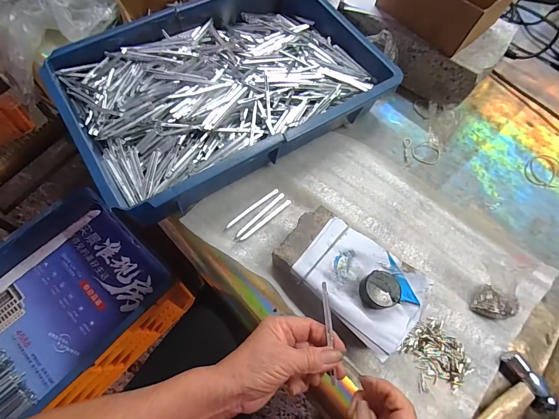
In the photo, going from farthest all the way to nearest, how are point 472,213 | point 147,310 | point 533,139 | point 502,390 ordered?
point 147,310
point 533,139
point 472,213
point 502,390

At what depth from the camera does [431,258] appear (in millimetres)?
429

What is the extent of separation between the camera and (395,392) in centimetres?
26.8

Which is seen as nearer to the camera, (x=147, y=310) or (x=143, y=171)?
(x=143, y=171)

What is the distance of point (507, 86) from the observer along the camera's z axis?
57.4 cm

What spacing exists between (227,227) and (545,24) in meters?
0.705

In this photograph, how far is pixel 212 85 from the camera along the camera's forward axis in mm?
438

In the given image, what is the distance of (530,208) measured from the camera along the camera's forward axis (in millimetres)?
483

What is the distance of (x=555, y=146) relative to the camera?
529 millimetres

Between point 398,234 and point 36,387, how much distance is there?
649mm

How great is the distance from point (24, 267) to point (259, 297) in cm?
52.0

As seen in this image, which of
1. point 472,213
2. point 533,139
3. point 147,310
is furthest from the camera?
point 147,310

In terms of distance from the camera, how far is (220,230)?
40.8cm

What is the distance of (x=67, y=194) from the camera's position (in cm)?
60.4

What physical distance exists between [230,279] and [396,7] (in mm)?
464

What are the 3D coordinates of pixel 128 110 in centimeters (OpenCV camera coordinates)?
(-20.6, -13.5, 41.4)

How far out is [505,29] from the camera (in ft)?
1.674

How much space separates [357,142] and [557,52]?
44.0 cm

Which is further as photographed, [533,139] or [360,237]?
[533,139]

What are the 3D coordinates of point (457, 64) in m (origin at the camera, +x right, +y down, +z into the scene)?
(0.252, -0.207, 0.480)

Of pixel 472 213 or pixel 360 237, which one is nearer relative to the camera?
pixel 360 237

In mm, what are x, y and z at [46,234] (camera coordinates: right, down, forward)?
(-470, 50, 598)

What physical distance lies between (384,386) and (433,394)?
0.465ft
